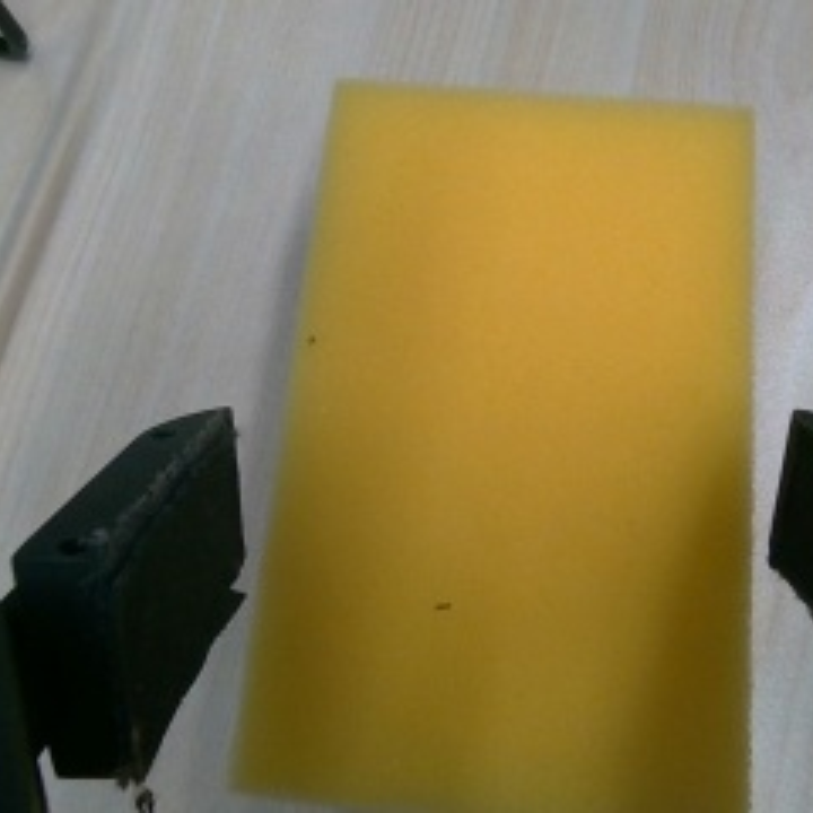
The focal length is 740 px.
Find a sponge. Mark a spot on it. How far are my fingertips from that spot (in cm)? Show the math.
Where the fingertips would meet: pixel (506, 455), depth ≈ 11.4 cm
Sponge: pixel (513, 442), depth ≈ 10.8 cm
Ahead = object depth − fingertip depth = 10.8 − 11.4 = -0.6 cm
Right of the fingertips ≈ 0.0 cm
Down from the fingertips ≈ -0.2 cm
Straight-line distance = √(ahead² + right² + down²) = √((-0.6)² + 0.0² + (-0.2)²) = 0.6 cm
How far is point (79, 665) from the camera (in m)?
0.066
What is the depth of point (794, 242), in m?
0.151
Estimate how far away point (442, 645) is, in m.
0.101
